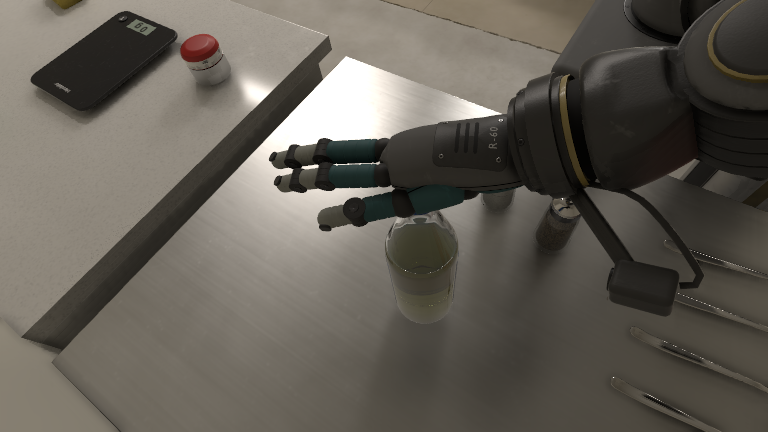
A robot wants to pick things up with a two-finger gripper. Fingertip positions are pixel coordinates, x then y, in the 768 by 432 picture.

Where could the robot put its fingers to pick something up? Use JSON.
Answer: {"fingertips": [[182, 71], [229, 50]]}

